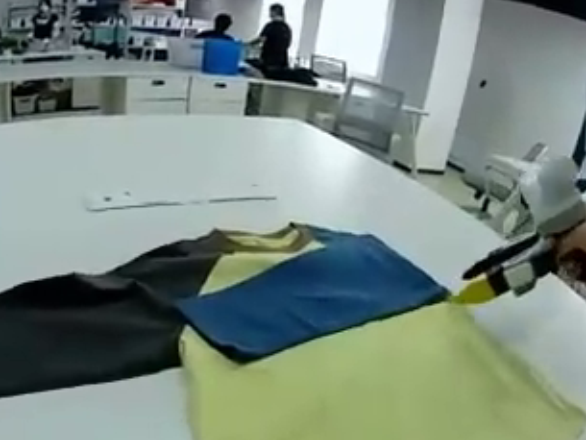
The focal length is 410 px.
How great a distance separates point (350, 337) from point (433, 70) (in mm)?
4339

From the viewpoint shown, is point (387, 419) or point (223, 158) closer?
point (387, 419)

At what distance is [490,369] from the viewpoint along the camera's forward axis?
369 mm

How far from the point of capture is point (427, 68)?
4082 millimetres

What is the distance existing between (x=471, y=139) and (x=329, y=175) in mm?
4742

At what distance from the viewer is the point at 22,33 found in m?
4.333

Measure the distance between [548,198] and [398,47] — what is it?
4.569 meters

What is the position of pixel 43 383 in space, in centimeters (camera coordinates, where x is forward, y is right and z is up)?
(23.4, -17.8, -11.4)

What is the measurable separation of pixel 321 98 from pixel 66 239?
122.40 inches

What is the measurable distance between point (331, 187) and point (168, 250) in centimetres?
41.2

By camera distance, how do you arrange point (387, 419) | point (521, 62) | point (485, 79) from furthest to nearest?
point (485, 79), point (521, 62), point (387, 419)

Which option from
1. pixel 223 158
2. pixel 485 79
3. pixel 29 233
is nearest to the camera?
pixel 29 233

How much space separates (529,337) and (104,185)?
64.3 centimetres

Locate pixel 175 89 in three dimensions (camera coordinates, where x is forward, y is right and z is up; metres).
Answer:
(2.363, -0.687, 0.829)

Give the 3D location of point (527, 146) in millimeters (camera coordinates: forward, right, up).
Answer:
(4237, 2819, 966)

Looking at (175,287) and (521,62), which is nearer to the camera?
(175,287)

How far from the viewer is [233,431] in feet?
0.803

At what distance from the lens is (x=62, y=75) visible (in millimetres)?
2006

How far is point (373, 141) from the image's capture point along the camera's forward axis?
2939 millimetres

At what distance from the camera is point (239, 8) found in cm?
649.7

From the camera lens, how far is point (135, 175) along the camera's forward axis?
638 millimetres

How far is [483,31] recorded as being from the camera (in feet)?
14.733

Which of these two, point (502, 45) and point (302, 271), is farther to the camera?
point (502, 45)
